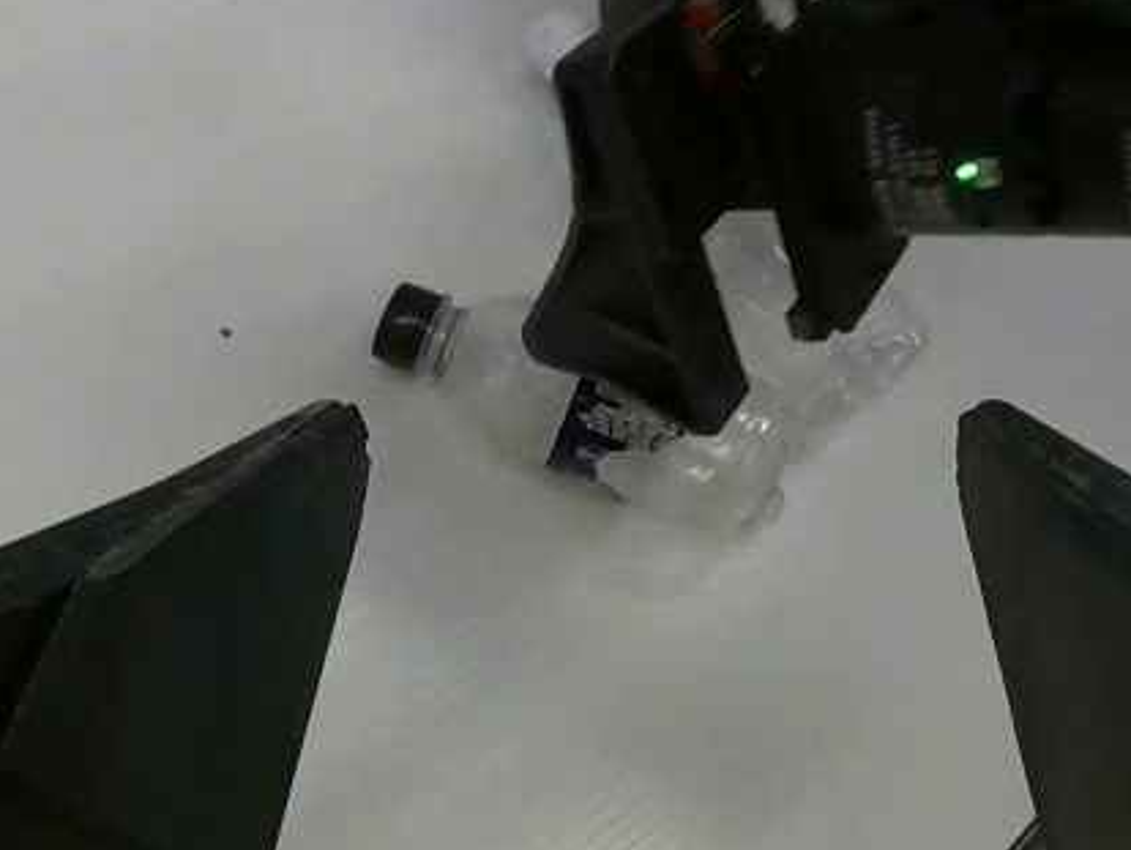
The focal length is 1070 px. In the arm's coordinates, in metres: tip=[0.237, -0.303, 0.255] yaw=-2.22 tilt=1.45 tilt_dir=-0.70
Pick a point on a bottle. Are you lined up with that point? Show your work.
Bottle: pixel (566, 425)
Where the gripper would land if lowered vertically: (363, 724)
Offset right in the image ≈ 0.046 m
Offset up in the image ≈ 0.094 m
Image right, in the arm's axes = (cos(yaw), sin(yaw)) = (cos(-2.22), sin(-2.22)) = (-0.605, -0.797)
Image up, in the arm's axes = (-sin(yaw), cos(yaw)) = (0.797, -0.605)
Move = offset right * image right + offset up * image up = 0.046 * (-0.605, -0.797) + 0.094 * (0.797, -0.605) = (0.047, -0.094) m
Goal = tip + move = (0.237, -0.303) + (0.047, -0.094) = (0.284, -0.397) m
Length of the move = sqrt(0.047^2 + (-0.094)^2) = 0.105 m
Lined up (within 0.02 m)? 0.105 >= 0.02, so no
